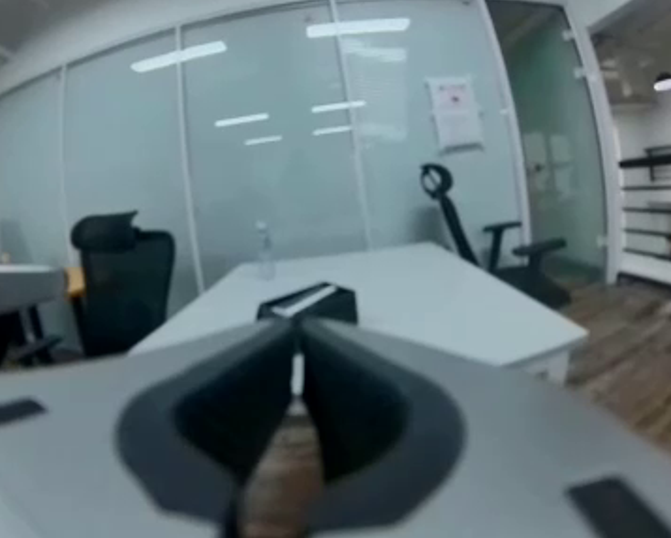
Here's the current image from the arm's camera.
[request] Taking depth into account, what's the distance between the surface at 215,219 and the holder at 309,301 in millimeters? Roughly is fine.
[reply] Somewhere around 1258 mm.
[request] Work out which of the holder at 309,301 and the surface at 123,260 is closer to the camera.
[reply] The holder at 309,301, I think.
[request] What depth does the camera see the surface at 68,352 at in millimeters? Roughly is fine.
[reply] Around 1785 mm.
